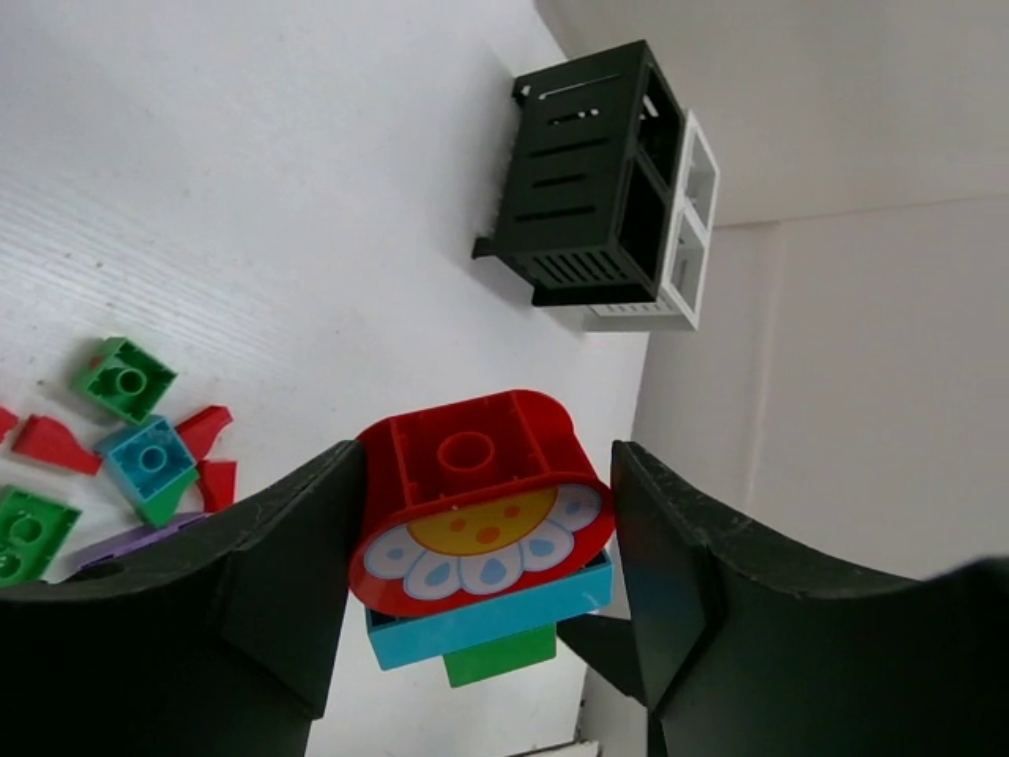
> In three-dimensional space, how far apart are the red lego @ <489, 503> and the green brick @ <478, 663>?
Around 6.3 cm
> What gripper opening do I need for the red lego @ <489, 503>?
Around 5.2 cm
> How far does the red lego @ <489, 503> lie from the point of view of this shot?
Around 13.3 cm
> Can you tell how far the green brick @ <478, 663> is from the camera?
Around 17.0 cm
